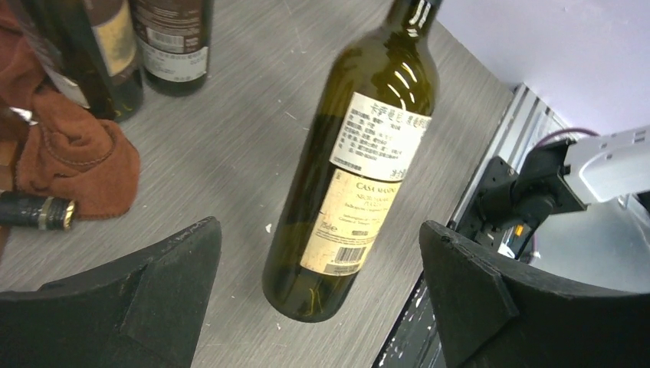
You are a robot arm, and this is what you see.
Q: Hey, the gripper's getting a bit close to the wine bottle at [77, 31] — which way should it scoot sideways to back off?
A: right
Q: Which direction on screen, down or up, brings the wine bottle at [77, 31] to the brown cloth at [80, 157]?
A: down
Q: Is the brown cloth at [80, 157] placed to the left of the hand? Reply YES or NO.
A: YES.
